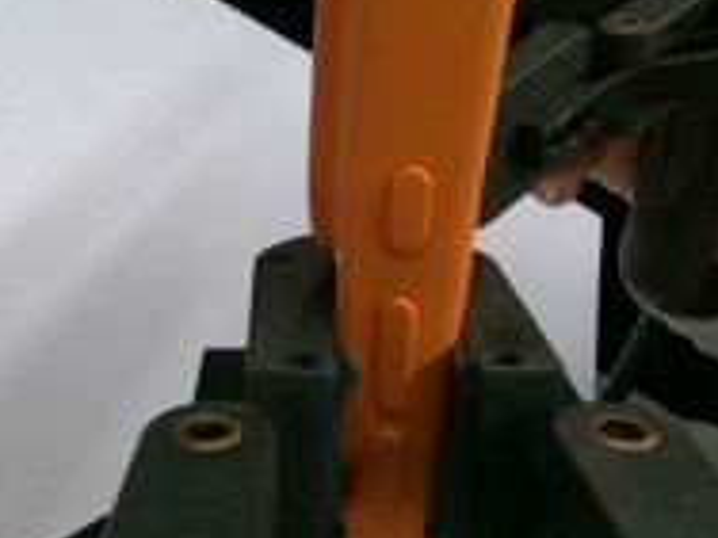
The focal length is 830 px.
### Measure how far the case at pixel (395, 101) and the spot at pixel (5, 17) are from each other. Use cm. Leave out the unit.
38.3

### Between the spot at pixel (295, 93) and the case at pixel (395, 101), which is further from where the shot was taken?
spot at pixel (295, 93)

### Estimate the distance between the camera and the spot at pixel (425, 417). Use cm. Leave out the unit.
9.1

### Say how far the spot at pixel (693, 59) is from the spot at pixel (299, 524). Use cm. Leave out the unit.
11.5

